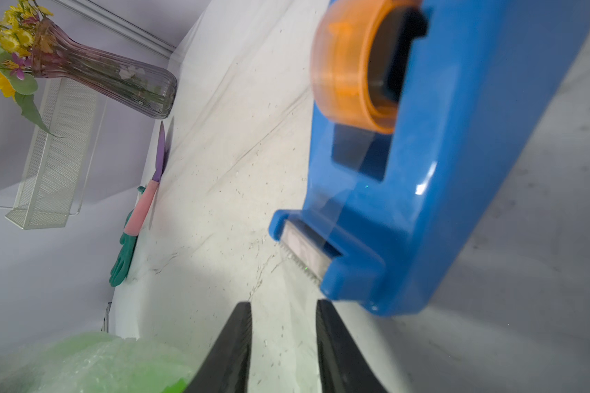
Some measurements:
**Question:** so is the blue tape dispenser left of the tool tip or what
**Answer:** no

**Question:** Does the hand have to go higher or lower in its camera image to point at the blue tape dispenser? Answer in a sentence.
**Answer:** To line up on the blue tape dispenser, the camera view shows the gripper should go up.

